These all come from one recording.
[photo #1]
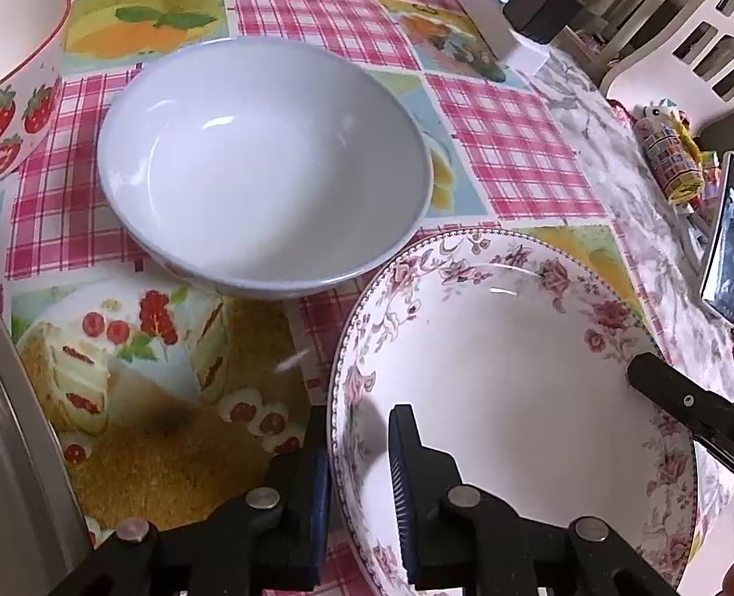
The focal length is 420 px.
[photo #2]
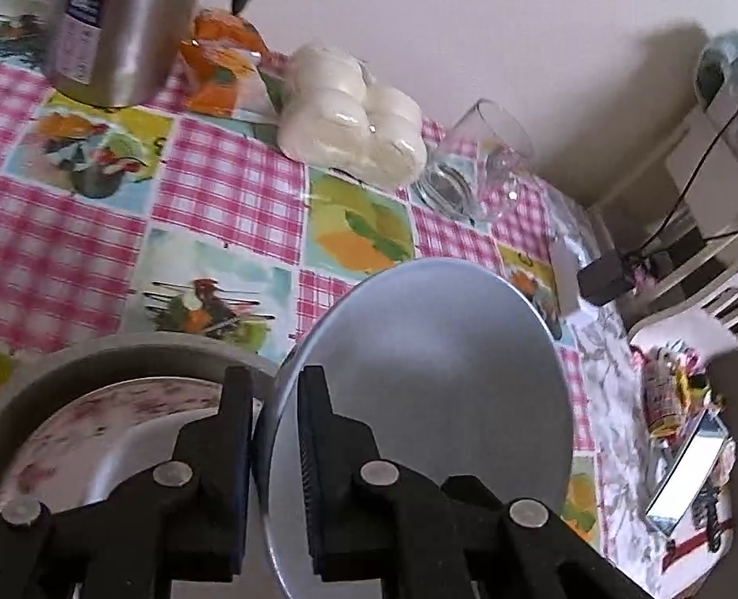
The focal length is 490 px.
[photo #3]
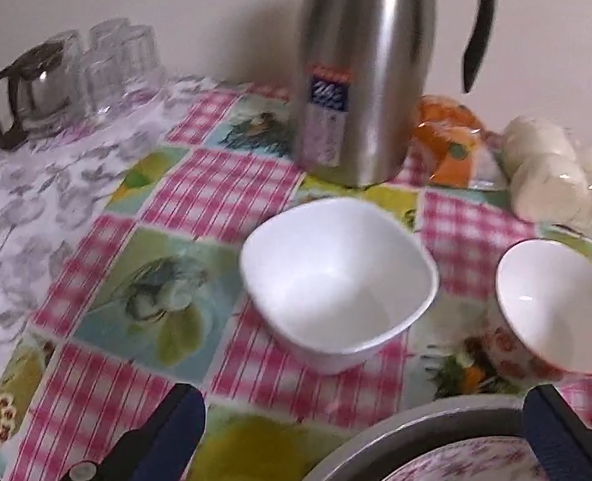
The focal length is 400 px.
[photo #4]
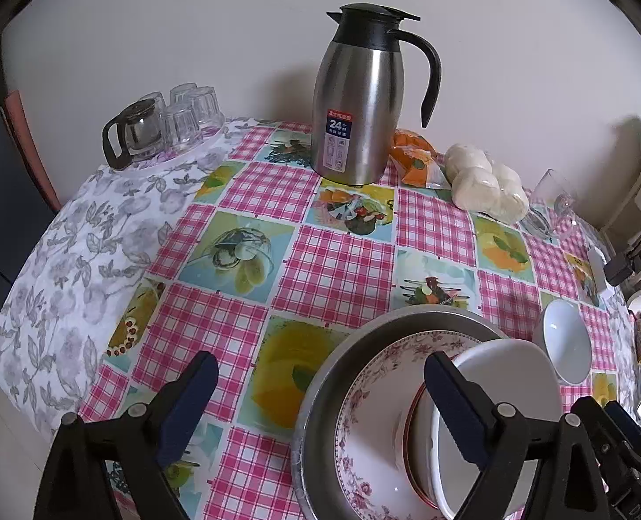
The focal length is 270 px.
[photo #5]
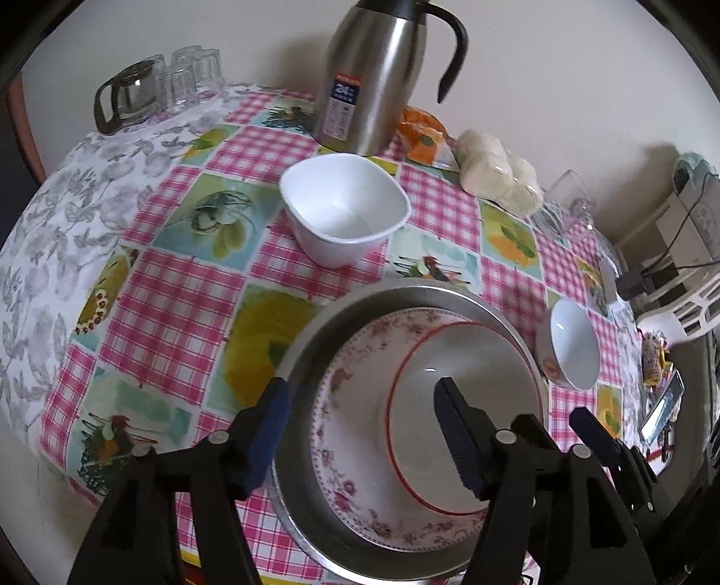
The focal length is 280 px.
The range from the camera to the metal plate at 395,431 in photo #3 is 167 mm.
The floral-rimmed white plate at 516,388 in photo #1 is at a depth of 176 mm.
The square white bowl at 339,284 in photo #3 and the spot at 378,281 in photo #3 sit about 31 mm from each other.
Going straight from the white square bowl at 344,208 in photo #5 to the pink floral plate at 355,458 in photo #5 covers 250 mm.
